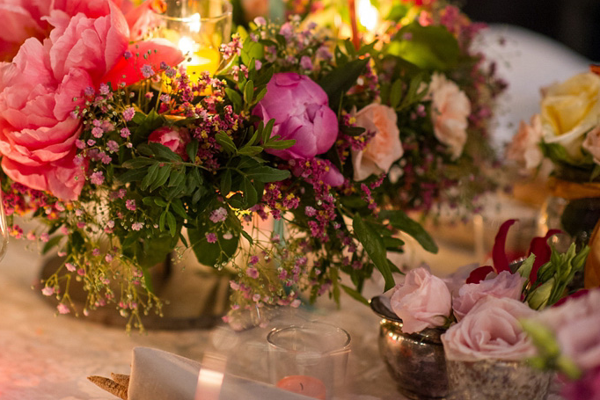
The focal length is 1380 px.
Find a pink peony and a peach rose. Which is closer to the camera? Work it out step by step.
Pink peony: pixel (23, 13), depth ~ 106.6 cm
Peach rose: pixel (490, 332), depth ~ 92.9 cm
Depths: 92.9 < 106.6
Closer: peach rose
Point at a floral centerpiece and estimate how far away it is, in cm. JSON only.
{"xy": [217, 134], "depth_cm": 100.3}
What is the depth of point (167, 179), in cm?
99.6
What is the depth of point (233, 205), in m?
1.015
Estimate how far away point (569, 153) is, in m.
1.123
